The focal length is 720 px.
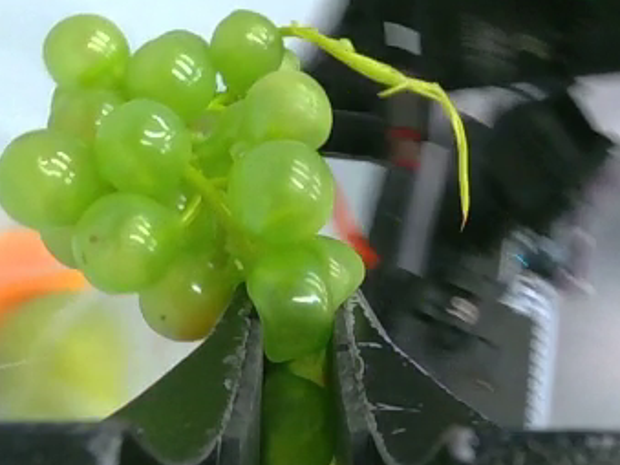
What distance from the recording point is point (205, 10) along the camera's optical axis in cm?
58.8

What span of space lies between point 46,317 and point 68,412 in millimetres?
59

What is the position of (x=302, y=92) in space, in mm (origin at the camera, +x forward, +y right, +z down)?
(148, -2, -30)

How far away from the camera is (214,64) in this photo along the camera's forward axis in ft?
0.545

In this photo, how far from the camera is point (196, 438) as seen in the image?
0.243 ft

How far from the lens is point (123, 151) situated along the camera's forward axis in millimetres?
143

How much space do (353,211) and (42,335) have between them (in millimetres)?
247

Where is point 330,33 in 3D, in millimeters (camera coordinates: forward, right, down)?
(302, 8, -85)

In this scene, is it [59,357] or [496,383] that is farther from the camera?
[496,383]

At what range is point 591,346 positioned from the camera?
22.42 inches

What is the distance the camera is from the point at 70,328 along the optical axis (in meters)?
0.433

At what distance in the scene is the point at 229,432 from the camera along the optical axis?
3.03 inches

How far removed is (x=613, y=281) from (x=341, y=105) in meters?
0.390

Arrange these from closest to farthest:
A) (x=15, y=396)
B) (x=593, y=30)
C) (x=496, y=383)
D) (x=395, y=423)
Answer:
(x=395, y=423) → (x=593, y=30) → (x=15, y=396) → (x=496, y=383)

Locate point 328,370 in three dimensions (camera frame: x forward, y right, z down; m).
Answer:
(0.130, 0.003, 0.025)

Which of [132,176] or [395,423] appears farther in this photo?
[132,176]

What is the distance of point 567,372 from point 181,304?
47.1 cm

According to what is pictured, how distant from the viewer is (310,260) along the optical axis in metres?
0.131

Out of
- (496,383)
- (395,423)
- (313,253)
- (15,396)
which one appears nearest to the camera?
(395,423)

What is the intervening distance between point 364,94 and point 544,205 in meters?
0.198

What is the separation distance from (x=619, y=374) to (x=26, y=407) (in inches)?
17.20

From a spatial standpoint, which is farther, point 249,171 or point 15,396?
point 15,396

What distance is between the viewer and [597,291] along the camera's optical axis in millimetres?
597
